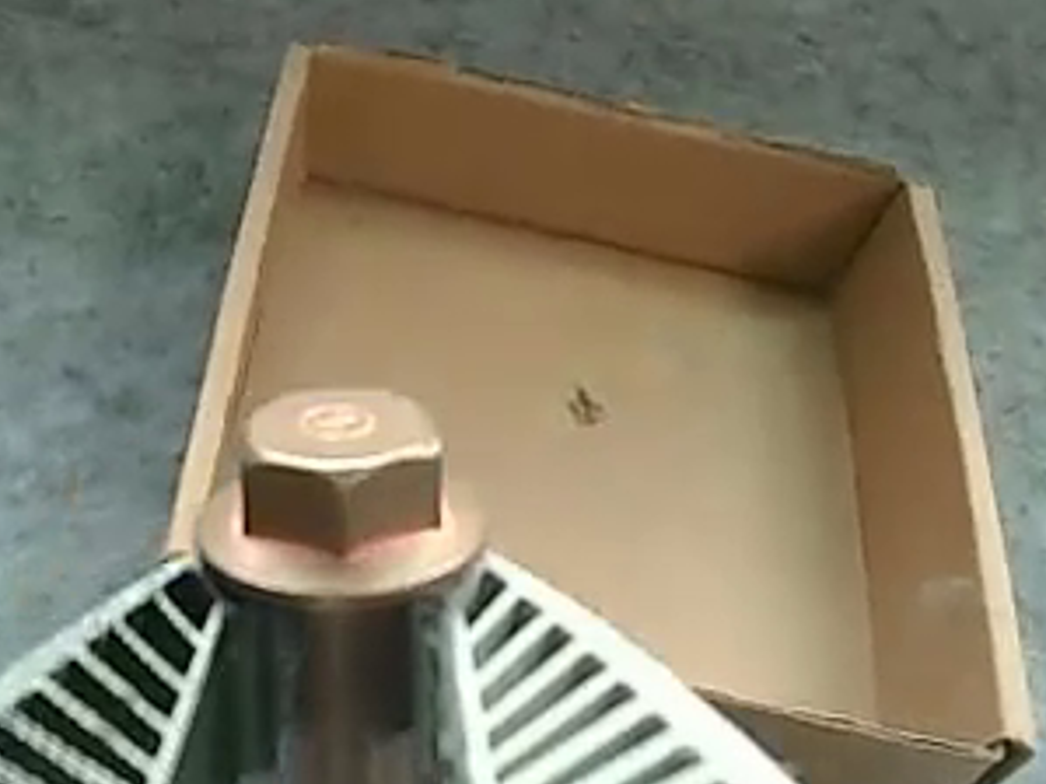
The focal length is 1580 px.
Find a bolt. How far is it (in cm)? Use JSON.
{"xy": [337, 470], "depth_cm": 11.0}
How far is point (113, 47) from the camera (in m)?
0.43
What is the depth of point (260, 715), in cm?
11.8
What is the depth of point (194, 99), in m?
0.42
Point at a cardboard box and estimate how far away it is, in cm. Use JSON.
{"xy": [617, 449], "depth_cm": 35.3}
